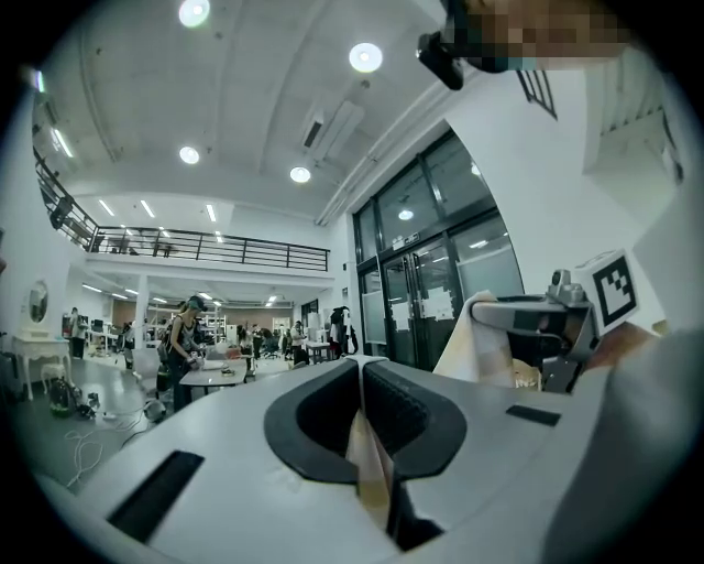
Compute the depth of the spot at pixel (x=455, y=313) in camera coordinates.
About 2.420 metres.

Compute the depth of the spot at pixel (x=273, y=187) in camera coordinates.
About 4.765 metres.

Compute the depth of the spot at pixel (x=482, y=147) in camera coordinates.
About 1.686 metres.

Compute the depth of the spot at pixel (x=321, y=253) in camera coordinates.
About 5.666 metres.

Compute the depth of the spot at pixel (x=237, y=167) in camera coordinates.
About 4.056 metres.

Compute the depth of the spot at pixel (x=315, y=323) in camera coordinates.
About 5.421 metres.

